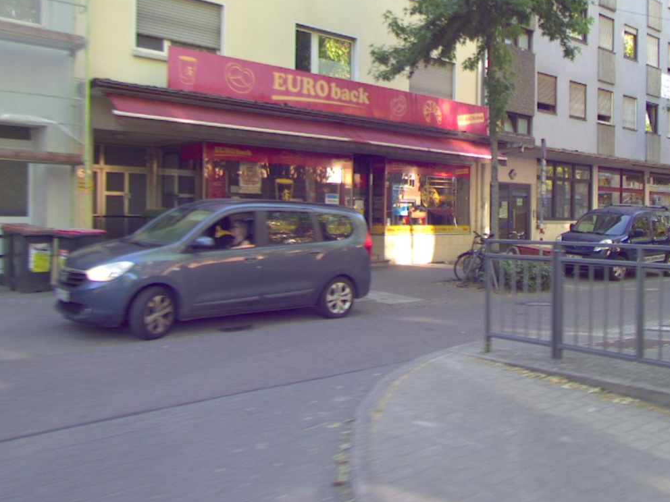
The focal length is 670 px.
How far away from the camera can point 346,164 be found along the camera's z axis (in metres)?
16.9

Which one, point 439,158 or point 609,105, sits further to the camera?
point 609,105

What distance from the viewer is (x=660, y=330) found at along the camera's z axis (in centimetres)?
760

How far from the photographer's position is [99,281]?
7.93 meters

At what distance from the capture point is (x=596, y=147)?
24557 millimetres

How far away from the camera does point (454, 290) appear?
12880mm

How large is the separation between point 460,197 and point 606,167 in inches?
418

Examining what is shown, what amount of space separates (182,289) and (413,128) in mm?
10523

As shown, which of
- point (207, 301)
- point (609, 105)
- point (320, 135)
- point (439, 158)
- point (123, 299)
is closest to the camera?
point (123, 299)

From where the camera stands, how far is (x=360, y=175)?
18104 mm

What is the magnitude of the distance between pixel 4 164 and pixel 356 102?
768cm

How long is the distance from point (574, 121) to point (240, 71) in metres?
14.4

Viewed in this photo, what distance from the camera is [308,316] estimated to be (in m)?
9.79

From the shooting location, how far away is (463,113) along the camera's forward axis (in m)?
18.5

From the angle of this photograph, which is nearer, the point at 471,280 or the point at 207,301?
the point at 207,301

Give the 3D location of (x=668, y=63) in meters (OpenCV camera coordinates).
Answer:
(14.53, -7.82, 28.12)

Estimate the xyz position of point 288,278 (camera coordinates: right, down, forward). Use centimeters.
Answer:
(-63, 36, 924)

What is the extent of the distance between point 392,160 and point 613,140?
11904 millimetres

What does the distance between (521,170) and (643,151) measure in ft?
28.2

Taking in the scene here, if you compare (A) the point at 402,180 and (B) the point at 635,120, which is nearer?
(A) the point at 402,180

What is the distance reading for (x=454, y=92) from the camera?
19562 mm

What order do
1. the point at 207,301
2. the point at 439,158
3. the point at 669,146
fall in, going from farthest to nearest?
the point at 669,146, the point at 439,158, the point at 207,301

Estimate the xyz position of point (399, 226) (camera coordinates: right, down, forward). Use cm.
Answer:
(178, -65, 1824)
